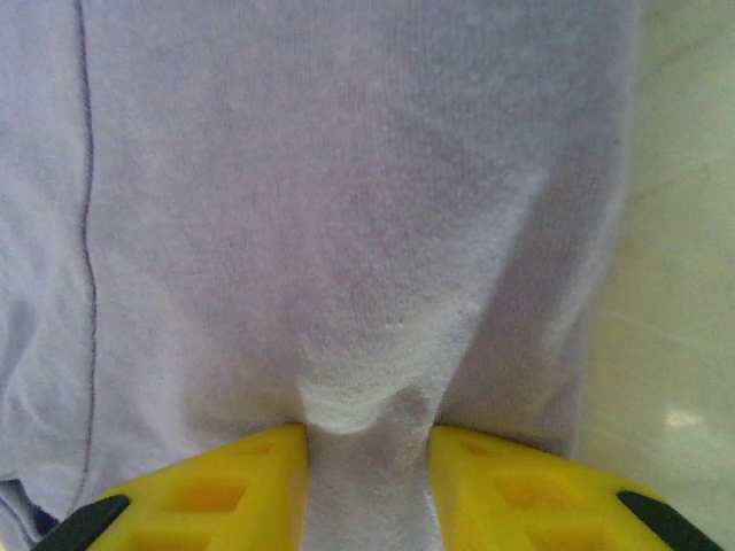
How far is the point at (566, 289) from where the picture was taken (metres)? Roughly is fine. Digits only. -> 0.07
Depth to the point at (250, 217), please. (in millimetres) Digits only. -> 85
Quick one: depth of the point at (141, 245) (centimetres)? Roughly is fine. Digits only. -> 10
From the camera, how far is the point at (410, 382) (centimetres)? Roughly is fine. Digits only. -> 8
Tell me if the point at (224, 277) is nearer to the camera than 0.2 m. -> Yes.
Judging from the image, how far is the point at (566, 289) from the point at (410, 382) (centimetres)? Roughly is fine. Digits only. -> 3
